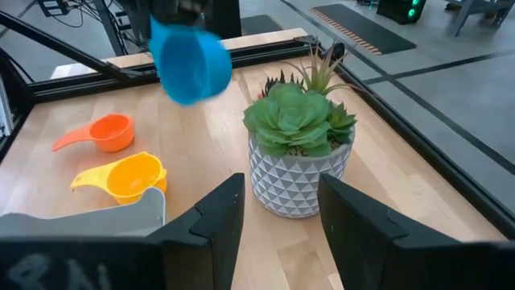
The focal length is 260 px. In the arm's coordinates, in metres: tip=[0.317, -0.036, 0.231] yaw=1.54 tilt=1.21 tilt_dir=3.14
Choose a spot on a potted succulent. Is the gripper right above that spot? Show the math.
Potted succulent: pixel (298, 153)
Spot straight below the gripper: below the image
Gap right in the image ≈ 0.026 m
Gap up in the image ≈ 0.138 m
Image right, in the arm's axes = (cos(yaw), sin(yaw)) = (cos(1.54), sin(1.54)) = (0.031, 1.000)
Image up, in the arm's axes = (-sin(yaw), cos(yaw)) = (-1.000, 0.031)
Move = gap right × image right + gap up × image up = 0.026 × (0.031, 1.000) + 0.138 × (-1.000, 0.031) = (-0.137, 0.030) m
Goal = tip + move = (0.317, -0.036) + (-0.137, 0.030) = (0.180, -0.006) m
Distance to move = √((-0.137)² + 0.030²) = 0.140 m
Lined up (within 0.02 m)? 0.140 ≥ 0.02, so no
